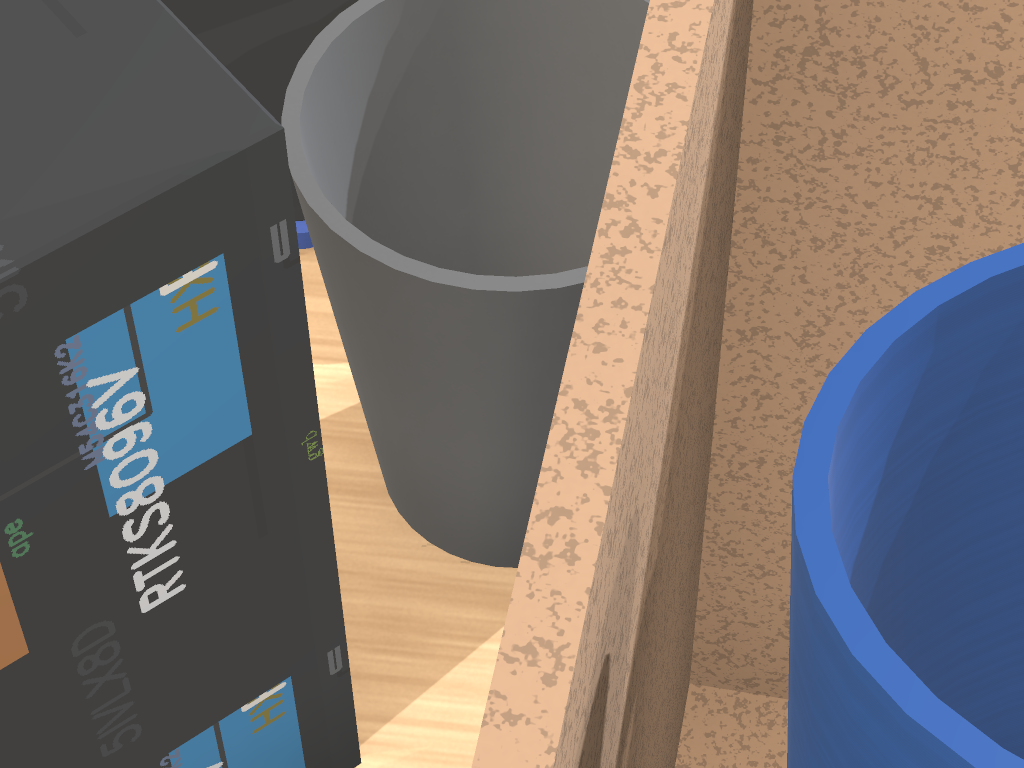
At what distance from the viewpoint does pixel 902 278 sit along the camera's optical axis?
0.338m

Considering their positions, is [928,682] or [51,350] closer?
[928,682]

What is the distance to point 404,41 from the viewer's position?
1.379ft

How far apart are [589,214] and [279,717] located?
11.5cm

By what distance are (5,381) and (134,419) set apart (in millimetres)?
26

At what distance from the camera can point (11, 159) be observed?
0.296 metres

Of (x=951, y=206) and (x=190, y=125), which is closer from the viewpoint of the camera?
(x=190, y=125)

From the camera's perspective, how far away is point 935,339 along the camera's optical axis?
0.227 meters

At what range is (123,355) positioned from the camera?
30.9 cm

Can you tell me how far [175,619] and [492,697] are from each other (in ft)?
0.595

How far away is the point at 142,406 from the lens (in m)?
0.319

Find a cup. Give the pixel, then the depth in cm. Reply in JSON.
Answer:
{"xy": [470, 190], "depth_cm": 45.0}

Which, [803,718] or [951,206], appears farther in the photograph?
[951,206]

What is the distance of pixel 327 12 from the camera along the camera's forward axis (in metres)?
0.534

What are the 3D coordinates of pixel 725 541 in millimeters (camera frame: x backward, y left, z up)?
(-397, -35, -26)

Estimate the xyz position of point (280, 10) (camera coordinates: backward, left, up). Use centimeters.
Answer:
(-53.4, 5.1, 8.3)

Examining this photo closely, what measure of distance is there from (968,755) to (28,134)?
6.36 inches

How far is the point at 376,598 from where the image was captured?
1.476 ft
